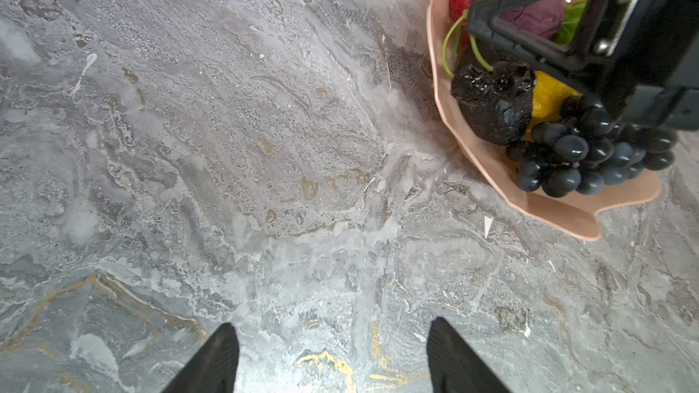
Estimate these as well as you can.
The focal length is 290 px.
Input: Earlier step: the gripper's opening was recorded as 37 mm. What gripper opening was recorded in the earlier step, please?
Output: 37 mm
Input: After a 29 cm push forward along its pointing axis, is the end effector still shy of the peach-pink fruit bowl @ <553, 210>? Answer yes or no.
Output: no
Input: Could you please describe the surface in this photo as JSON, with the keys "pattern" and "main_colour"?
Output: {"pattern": "marbled", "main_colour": "grey"}
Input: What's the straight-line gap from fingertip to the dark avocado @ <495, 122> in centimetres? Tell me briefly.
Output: Something like 21.1 cm.
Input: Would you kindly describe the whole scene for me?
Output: A grey marbled surface with white and golden veins fills most of the view. At the upper right is a container of colourful produce-like items, partly hidden by a black device, and two dark gripper tips show at the bottom edge.
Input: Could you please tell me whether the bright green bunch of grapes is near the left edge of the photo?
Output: No, the grapes are black and on the right.
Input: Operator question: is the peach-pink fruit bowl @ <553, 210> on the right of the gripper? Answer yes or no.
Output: yes
